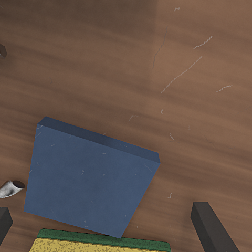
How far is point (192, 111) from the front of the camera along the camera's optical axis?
0.091 m

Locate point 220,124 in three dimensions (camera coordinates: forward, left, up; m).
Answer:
(0.093, -0.046, 0.001)

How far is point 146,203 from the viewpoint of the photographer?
0.117 m

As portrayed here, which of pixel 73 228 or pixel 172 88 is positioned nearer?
pixel 172 88

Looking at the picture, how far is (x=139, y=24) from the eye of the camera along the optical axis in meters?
0.076

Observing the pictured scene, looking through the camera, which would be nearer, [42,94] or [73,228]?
[42,94]

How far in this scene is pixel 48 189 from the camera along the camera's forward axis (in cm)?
10.3

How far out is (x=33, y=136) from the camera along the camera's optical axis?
0.328 feet

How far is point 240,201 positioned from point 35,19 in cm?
14.0

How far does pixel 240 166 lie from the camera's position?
0.103 meters

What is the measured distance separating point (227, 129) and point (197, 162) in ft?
0.075

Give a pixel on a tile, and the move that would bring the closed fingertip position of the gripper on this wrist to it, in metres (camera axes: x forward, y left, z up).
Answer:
[86, 177], offset (-0.006, 0.007, 0.021)

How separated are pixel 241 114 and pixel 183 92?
30 mm

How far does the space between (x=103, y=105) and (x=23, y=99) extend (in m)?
0.039

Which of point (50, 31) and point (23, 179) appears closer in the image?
point (50, 31)

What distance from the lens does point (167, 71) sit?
0.274ft

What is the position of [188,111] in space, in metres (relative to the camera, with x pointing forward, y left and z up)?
(0.091, -0.029, 0.007)

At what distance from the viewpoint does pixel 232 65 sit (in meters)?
0.082
